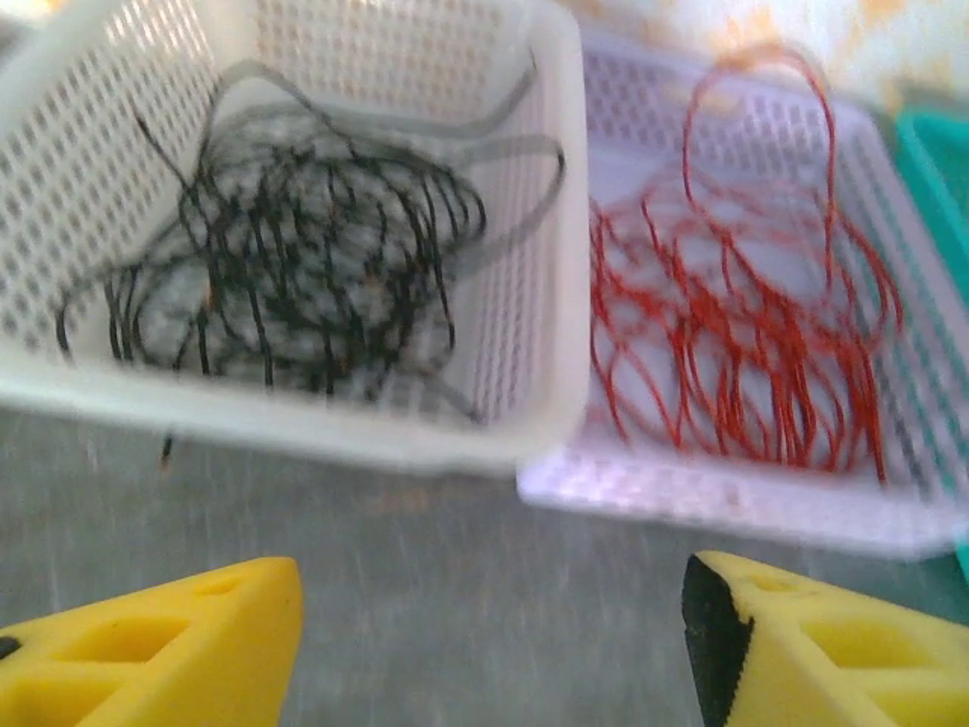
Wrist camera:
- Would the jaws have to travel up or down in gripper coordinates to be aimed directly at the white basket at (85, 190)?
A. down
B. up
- B
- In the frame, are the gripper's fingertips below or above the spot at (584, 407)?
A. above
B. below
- B
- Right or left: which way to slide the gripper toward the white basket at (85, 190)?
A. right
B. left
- B
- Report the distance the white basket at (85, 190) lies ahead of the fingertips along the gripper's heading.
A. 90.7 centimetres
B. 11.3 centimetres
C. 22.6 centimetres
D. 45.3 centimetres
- C
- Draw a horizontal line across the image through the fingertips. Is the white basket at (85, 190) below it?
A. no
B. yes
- A
